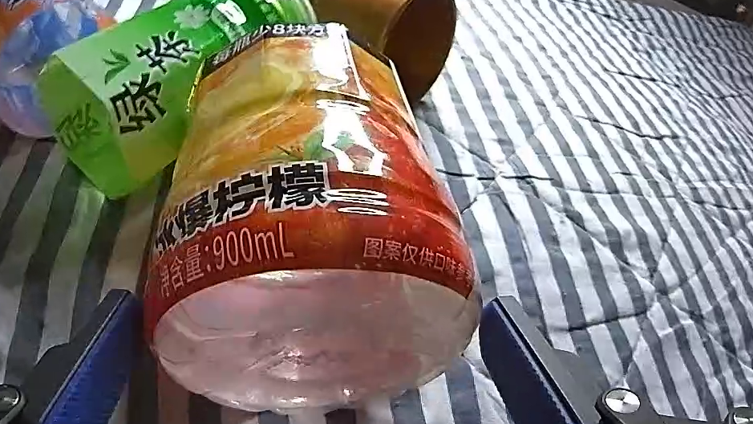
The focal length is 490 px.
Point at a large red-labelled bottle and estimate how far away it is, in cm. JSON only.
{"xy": [311, 223], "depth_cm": 9.1}
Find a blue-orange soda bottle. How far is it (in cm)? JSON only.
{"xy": [22, 30], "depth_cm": 16.4}
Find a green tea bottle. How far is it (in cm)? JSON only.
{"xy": [167, 79], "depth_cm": 16.6}
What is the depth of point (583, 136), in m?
0.284
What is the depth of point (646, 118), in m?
0.319
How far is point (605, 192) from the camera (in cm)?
24.8
